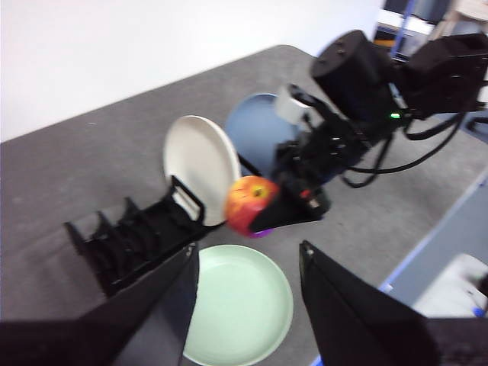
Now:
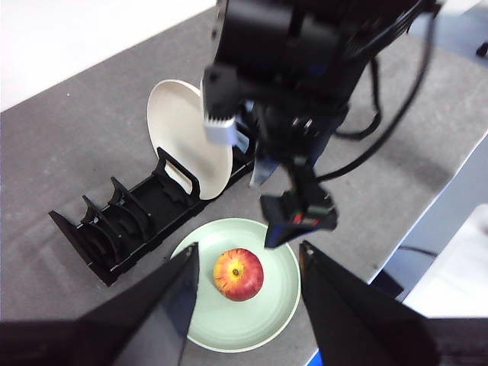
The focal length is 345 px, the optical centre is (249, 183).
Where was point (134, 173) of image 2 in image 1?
[144, 198]
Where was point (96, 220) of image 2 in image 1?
[105, 236]
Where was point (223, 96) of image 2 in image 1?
moved
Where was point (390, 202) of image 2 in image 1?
[380, 245]
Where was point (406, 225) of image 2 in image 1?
[394, 267]
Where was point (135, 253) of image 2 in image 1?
[138, 270]
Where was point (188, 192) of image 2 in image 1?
[193, 219]
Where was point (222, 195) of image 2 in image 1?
[225, 224]
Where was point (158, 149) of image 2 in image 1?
[172, 176]
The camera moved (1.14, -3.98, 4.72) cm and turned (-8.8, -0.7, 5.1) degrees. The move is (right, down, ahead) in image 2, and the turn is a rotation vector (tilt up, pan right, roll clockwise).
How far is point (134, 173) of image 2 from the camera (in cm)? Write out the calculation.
In image 1: (144, 198)
Lens distortion: small
With the camera's turn undone = (144, 198) rotated by (8.8, 0.7, -5.1) degrees = (148, 154)
Shift in y = 154 − 173 = -19 px
Pixels from centre = 154 − 183 = -29 px
Depth = (focal length × move down − pixels from centre × move ahead) ÷ shift = (345 × (-3.98) − (-29) × 4.72) ÷ (-19) = (-1373.1 − (-136.88)) ÷ (-19) = -1236.22 ÷ (-19) = 65.1 cm
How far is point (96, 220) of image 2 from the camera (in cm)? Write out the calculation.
In image 1: (105, 236)
Lens distortion: small
With the camera's turn undone = (105, 236) rotated by (8.8, 0.7, -5.1) degrees = (115, 195)
Shift in y = 195 − 220 = -25 px
Pixels from centre = 195 − 183 = 12 px
Depth = (focal length × move down − pixels from centre × move ahead) ÷ shift = (345 × (-3.98) − 12 × 4.72) ÷ (-25) = (-1373.1 − 56.64) ÷ (-25) = -1429.74 ÷ (-25) = 57.2 cm
